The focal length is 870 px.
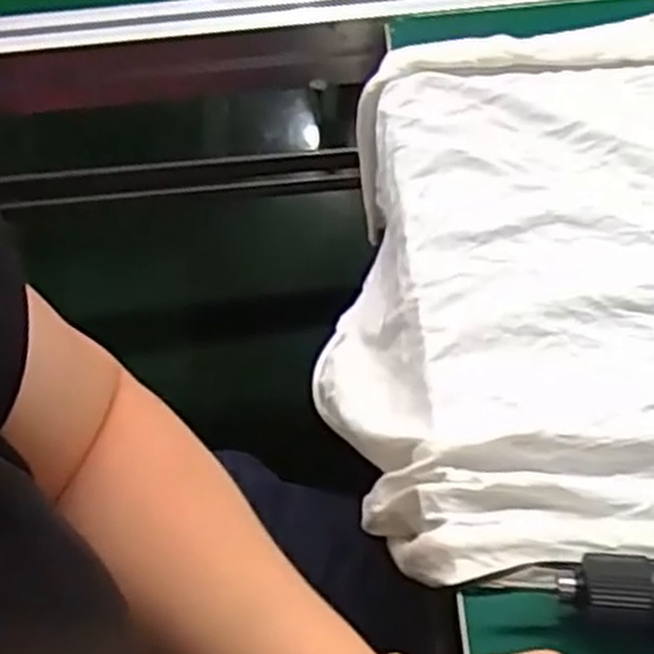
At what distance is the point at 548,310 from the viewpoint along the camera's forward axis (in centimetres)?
46.5

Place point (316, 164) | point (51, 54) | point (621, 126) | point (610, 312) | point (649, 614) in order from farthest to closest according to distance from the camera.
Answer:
point (316, 164) > point (51, 54) > point (621, 126) > point (610, 312) > point (649, 614)

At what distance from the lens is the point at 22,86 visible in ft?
2.123

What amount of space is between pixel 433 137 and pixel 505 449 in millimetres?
218

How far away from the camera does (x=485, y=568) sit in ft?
1.315

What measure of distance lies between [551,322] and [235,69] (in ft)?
1.018

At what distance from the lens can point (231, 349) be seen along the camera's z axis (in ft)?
4.062

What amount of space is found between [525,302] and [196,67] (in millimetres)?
307

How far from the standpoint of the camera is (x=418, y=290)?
486 mm

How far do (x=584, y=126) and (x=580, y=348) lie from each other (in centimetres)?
15.4

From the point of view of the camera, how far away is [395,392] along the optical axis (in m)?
0.493

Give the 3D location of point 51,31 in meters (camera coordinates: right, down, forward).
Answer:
(-0.195, -0.210, 0.621)

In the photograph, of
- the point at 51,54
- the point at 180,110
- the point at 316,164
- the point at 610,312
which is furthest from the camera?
the point at 180,110

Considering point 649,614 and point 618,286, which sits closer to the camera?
point 649,614

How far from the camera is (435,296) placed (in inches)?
18.92

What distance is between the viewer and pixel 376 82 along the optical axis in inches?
22.46

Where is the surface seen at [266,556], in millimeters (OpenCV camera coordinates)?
(-25, 97, 374)

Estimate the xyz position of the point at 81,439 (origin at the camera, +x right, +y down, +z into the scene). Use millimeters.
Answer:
(-103, 47, 374)

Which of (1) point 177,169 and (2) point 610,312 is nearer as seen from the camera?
(2) point 610,312

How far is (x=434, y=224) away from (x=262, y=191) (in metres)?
0.789

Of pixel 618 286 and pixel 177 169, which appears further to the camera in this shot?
pixel 177 169

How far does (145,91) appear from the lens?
25.40 inches

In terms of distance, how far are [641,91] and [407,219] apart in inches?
6.68
